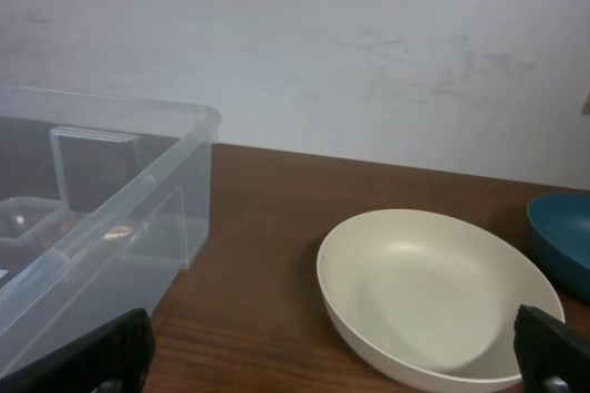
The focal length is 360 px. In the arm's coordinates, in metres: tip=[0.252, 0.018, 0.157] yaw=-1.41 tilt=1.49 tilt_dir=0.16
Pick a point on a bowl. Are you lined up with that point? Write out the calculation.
Bowl: at (428, 282)
Where the gripper would land if it went straight down: below the image
Error right in the image ~ 0.117 m
Error up in the image ~ 0.211 m
Image right, in the arm's axes = (cos(yaw), sin(yaw)) = (cos(-1.41), sin(-1.41)) = (0.160, -0.987)
Image up, in the arm's axes = (-sin(yaw), cos(yaw)) = (0.987, 0.160)
Move = error right * image right + error up * image up = 0.117 * (0.160, -0.987) + 0.211 * (0.987, 0.160) = (0.227, -0.082) m
New position = tip + move = (0.252, 0.018) + (0.227, -0.082) = (0.479, -0.064) m
Distance to move = sqrt(0.227**2 + (-0.082)**2) = 0.241 m
Lined up (within 0.02 m)? 0.241 >= 0.02, so no
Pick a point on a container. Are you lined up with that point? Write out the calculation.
Container: at (93, 161)
Where the gripper would land if it went straight down: below the image
Error right in the image ~ -0.246 m
Error up in the image ~ 0.286 m
Image right, in the arm's axes = (cos(yaw), sin(yaw)) = (cos(-1.41), sin(-1.41)) = (0.160, -0.987)
Image up, in the arm's axes = (-sin(yaw), cos(yaw)) = (0.987, 0.160)
Move = error right * image right + error up * image up = -0.246 * (0.160, -0.987) + 0.286 * (0.987, 0.160) = (0.243, 0.289) m
New position = tip + move = (0.252, 0.018) + (0.243, 0.289) = (0.495, 0.307) m
Distance to move = sqrt(0.243**2 + 0.289**2) = 0.378 m
Lined up (within 0.02 m)? 0.378 >= 0.02, so no
